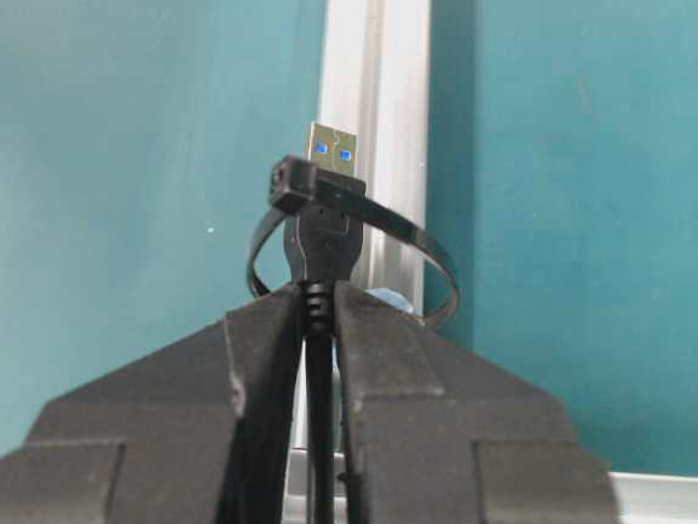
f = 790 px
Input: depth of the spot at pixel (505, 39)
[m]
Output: Approx. 0.261 metres.
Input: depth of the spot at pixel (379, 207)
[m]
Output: Approx. 0.153 metres.
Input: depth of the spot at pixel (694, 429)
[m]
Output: Approx. 0.217 metres.
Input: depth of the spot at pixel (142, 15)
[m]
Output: Approx. 0.251 metres.
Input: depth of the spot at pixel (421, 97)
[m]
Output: Approx. 0.220 metres.
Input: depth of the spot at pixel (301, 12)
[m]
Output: Approx. 0.257 metres.
